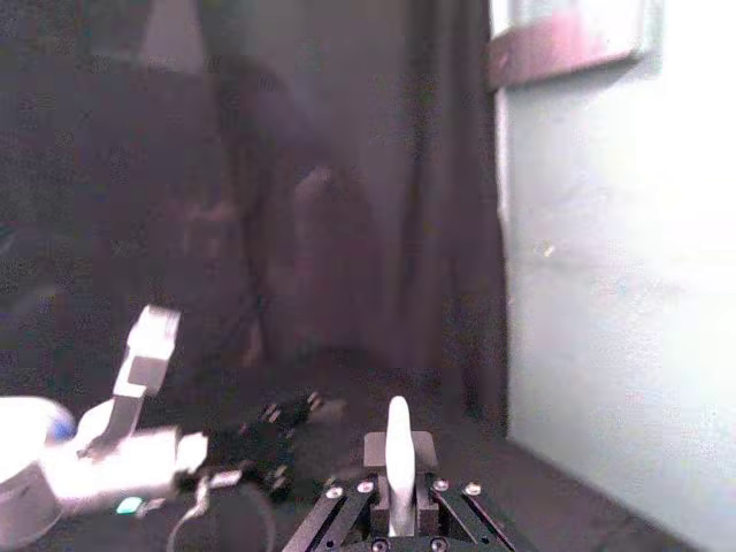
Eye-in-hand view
Estimate the distance from the camera to the point at (538, 415). Use inches. Answer: 36.4 inches
Estimate the distance from the camera to the point at (584, 277). Use inches. Answer: 30.8 inches
Estimate the distance from the camera to the point at (401, 146). Use inches. Answer: 33.8 inches
Estimate the distance from the camera to the point at (222, 156). Use inches. Answer: 30.1 inches
Estimate the distance from the camera to the point at (499, 131). Use inches. Answer: 34.1 inches
Estimate the distance from the camera to the point at (706, 493). Use inches. Answer: 26.7 inches
